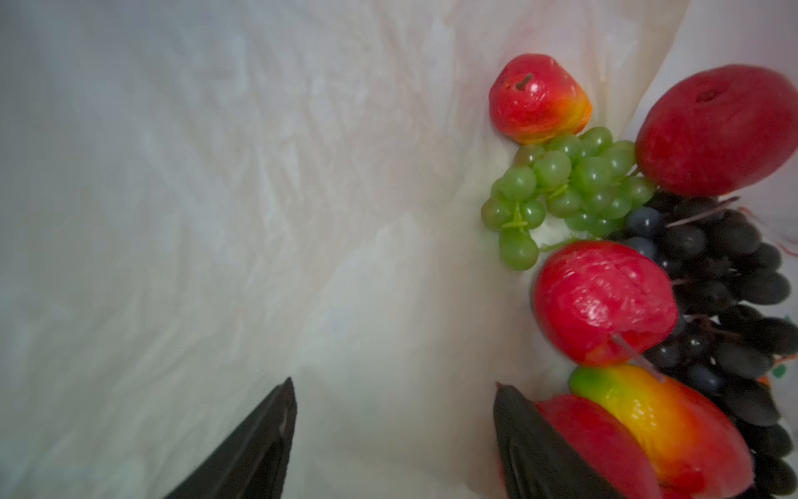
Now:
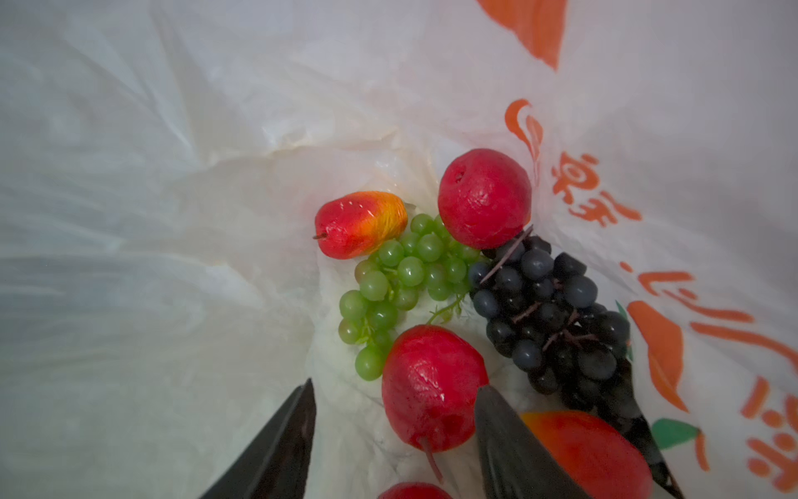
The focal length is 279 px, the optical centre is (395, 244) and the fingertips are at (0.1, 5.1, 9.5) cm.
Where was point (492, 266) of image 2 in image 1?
[674, 218]
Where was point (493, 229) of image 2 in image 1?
[710, 176]
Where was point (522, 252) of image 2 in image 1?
[719, 218]
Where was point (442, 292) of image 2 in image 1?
[585, 222]
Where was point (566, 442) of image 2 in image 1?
[675, 412]
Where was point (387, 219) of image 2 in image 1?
[578, 110]
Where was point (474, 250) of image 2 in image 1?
[654, 193]
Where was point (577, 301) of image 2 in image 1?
[754, 295]
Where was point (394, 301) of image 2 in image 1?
[553, 201]
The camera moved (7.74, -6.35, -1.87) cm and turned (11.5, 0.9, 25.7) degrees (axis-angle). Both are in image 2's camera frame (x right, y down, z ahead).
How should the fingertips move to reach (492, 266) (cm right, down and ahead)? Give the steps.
Match in image 1: (674, 218)
Lens distortion: small
Without the rotation = (674, 218) rotated by (-11.5, -0.9, -25.7) degrees = (630, 161)
Disparity in x = 630 - 492 = 138 px
Pixels from centre = 630 - 395 = 235 px
Depth = (focal length × move right - pixels from centre × move ahead) / disparity = (279 × 7.74 - 235 × (-1.87)) / 138 = (2159.46 - (-439.45)) / 138 = 2598.91 / 138 = 18.8 cm
Right of the camera = (x - centre x) × depth / focal length = (492 - 395) × 18.8 / 279 = 6.5 cm
Down from the camera = (y - centre y) × depth / focal length = (266 - 244) × 18.8 / 279 = 1.5 cm
From the fingertips = (right, down, depth) - fingertips = (6.5, 1.5, 18.8) - (0.1, 5.1, 9.5) = (6.4, -3.6, 9.3) cm
Between the fingers? no
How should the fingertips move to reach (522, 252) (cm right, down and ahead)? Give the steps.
Match in image 1: (719, 218)
Lens distortion: small
Without the rotation = (719, 218) rotated by (-11.5, -0.9, -25.7) degrees = (666, 143)
Disparity in x = 666 - 522 = 144 px
Pixels from centre = 666 - 395 = 271 px
Depth = (focal length × move right - pixels from centre × move ahead) / disparity = (279 × 7.74 - 271 × (-1.87)) / 144 = (2159.46 - (-506.77)) / 144 = 2666.23 / 144 = 18.5 cm
Right of the camera = (x - centre x) × depth / focal length = (522 - 395) × 18.5 / 279 = 8.4 cm
Down from the camera = (y - centre y) × depth / focal length = (252 - 244) × 18.5 / 279 = 0.5 cm
From the fingertips = (right, down, depth) - fingertips = (8.4, 0.5, 18.5) - (0.1, 5.1, 9.5) = (8.3, -4.6, 9.0) cm
Between the fingers? no
